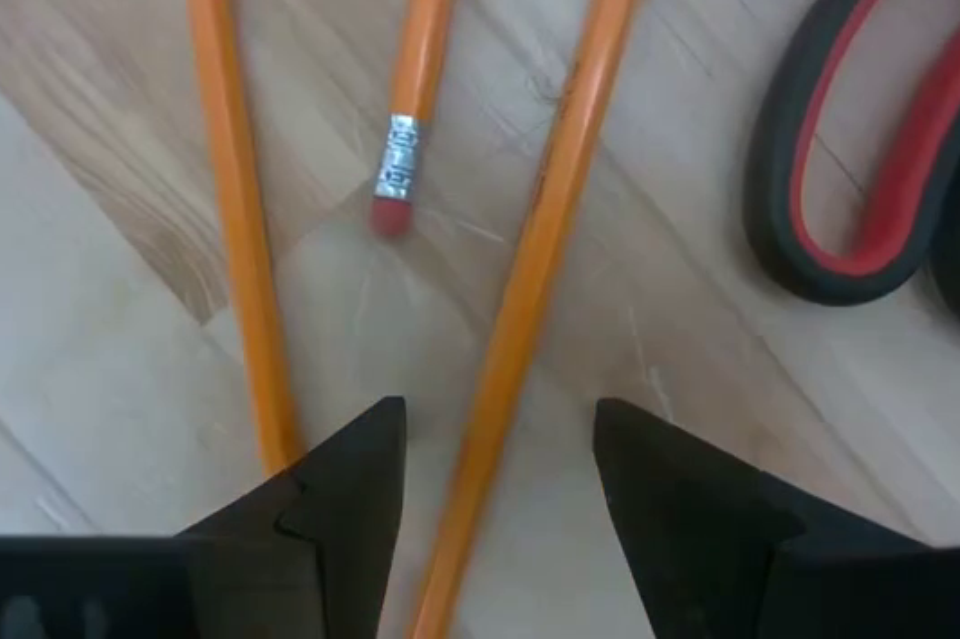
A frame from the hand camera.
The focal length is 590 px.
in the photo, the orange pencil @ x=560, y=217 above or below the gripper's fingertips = Above
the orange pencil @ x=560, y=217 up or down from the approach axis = Up
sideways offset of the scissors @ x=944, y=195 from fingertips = Right by 7.5 cm
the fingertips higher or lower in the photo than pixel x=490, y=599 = Higher
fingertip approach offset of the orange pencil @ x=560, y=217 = 0.8 cm
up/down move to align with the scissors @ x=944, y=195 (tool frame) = Up by 4.0 cm
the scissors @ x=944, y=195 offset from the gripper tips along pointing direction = 0.6 cm
